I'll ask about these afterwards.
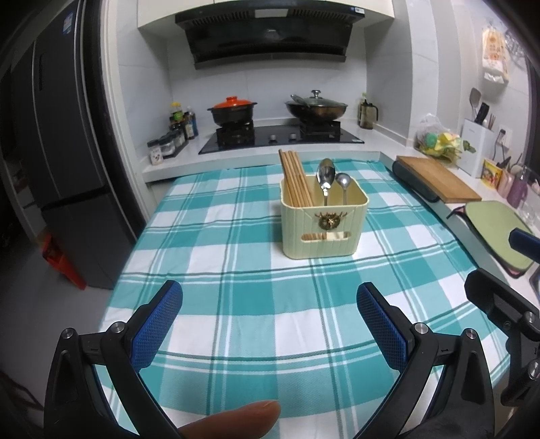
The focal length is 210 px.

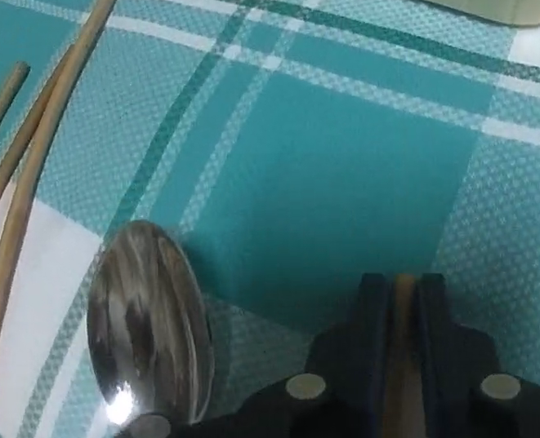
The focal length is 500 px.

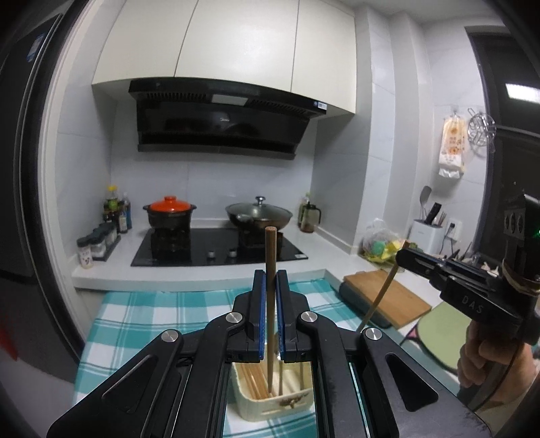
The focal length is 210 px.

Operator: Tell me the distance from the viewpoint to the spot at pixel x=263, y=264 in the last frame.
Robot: Around 32.2 in
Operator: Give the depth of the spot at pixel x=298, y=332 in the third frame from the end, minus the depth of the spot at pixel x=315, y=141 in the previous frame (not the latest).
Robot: 5.7 in
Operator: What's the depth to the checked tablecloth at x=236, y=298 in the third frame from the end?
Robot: Around 13.7 in
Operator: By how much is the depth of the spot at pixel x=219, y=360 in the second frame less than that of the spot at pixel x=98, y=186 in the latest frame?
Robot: 24.4 in
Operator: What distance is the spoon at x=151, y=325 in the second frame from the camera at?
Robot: Around 4.5 in
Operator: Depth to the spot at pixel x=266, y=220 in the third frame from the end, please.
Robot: Around 20.5 in
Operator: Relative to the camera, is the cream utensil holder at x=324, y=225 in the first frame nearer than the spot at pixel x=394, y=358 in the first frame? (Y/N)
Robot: N
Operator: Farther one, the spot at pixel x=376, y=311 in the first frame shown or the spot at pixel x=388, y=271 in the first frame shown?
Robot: The spot at pixel x=388, y=271 in the first frame shown
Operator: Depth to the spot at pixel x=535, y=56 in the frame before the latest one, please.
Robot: Around 5.3 in
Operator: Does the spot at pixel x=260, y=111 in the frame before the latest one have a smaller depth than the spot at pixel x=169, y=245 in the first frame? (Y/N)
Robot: Y
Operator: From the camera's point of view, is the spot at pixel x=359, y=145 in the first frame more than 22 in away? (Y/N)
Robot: Y
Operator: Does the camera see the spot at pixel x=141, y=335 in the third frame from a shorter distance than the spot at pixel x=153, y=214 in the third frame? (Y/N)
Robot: Y
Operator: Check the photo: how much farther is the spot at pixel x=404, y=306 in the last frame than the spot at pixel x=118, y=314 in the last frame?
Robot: Around 3.0 in
